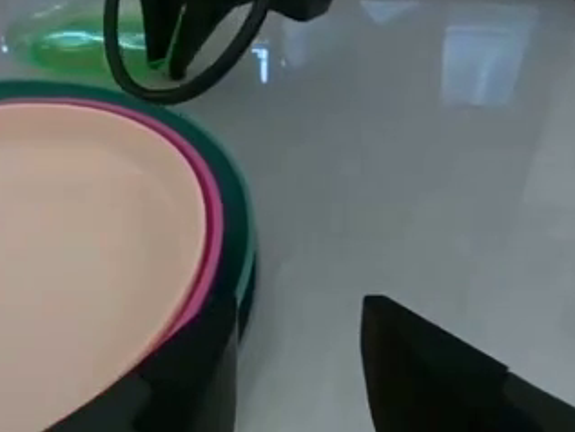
Depth to the surface at (6,68), please. 16.0 inches
How far off is the surface at (249,255) from whoever took this picture? 8.5 inches
Tell me the distance from the viewpoint to the surface at (97,382). 7.6 inches
